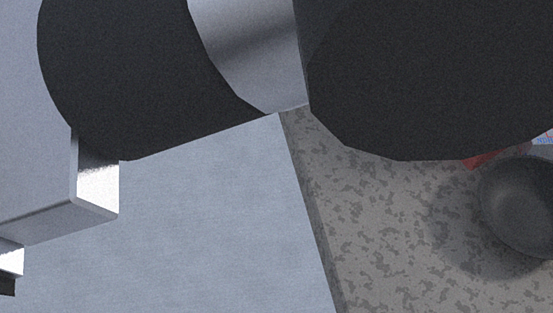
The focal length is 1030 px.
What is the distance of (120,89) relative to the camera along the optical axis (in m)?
0.340

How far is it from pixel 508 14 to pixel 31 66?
0.625ft

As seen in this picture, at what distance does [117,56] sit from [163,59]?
17mm

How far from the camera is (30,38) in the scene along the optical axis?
39.3cm

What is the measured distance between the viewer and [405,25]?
0.272 meters

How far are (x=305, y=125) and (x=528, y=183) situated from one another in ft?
0.690

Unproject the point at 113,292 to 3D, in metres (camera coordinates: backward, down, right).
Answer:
(-1.875, 0.247, -0.296)

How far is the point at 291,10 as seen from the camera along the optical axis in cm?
30.6

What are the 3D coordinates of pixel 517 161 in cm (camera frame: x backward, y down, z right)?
(-93.8, 0.4, 21.9)

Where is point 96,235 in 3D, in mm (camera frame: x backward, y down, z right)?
(-1939, 149, -338)

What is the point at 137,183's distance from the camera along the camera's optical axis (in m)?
2.019

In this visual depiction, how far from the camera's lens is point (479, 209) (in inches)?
35.29

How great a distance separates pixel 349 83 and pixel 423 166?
0.672 meters

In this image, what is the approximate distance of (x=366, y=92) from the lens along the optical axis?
0.964 feet

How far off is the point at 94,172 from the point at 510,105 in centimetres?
14.7

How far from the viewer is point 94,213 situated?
363mm

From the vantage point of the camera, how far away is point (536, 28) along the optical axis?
281 mm
